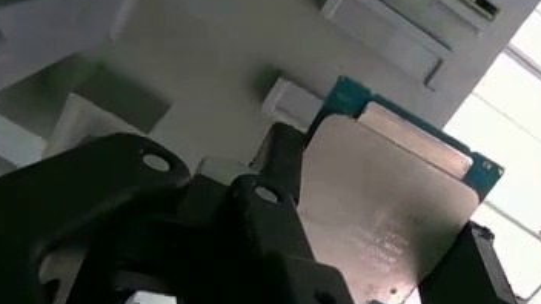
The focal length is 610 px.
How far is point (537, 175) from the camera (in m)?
0.293
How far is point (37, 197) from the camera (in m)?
0.084
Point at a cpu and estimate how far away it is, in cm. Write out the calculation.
Pixel: (386, 208)
Opposite edges: (305, 148), (446, 249)
Size in pixels = sqrt((446 - 305)^2 + (249 - 148)^2) = 173 px
True size ≈ 4.2 cm
Depth = focal length * true size / size in pixels = 610 * 4.2 / 173 = 14.8 cm
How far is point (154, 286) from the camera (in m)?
0.104
